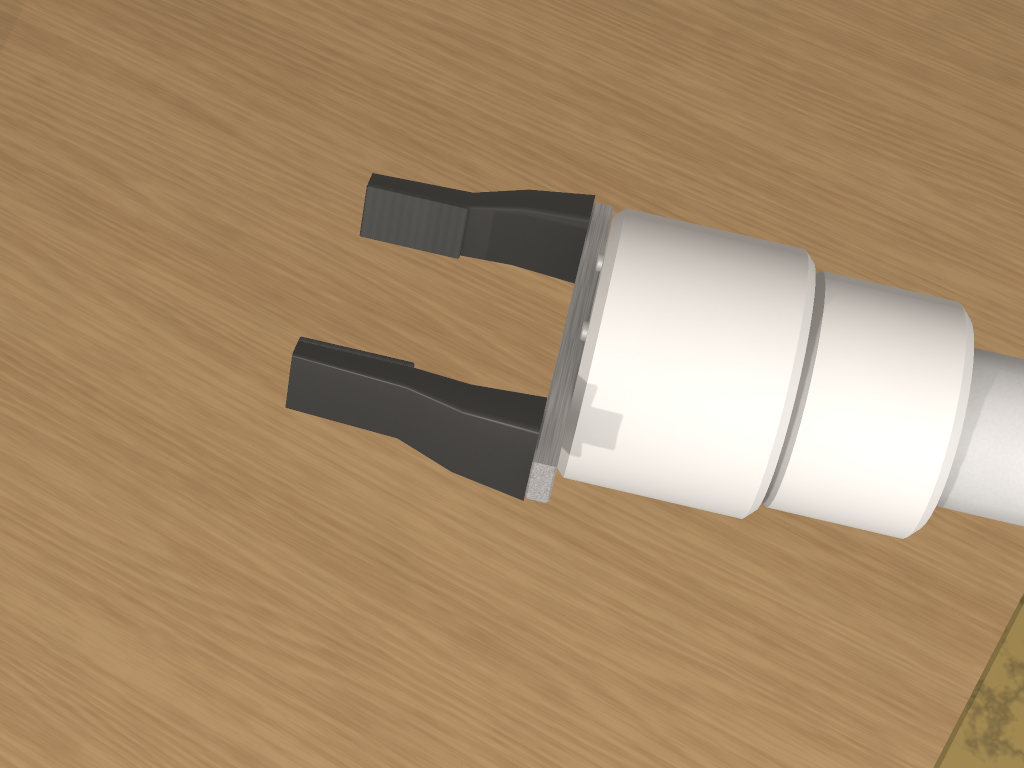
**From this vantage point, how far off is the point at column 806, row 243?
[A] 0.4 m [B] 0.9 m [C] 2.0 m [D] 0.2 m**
C

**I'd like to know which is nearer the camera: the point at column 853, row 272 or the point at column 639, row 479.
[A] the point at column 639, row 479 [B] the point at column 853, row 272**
A

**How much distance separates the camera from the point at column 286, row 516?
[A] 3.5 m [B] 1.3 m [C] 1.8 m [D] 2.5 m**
C

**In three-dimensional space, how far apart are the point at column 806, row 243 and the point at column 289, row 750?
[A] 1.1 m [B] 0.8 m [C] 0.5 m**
B

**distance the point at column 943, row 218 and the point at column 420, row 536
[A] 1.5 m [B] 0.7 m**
B

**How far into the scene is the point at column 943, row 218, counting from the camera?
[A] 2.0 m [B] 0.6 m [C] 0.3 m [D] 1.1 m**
A

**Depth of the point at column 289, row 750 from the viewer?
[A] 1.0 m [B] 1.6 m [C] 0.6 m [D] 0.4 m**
B

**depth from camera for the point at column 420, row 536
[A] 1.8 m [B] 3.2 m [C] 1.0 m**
A

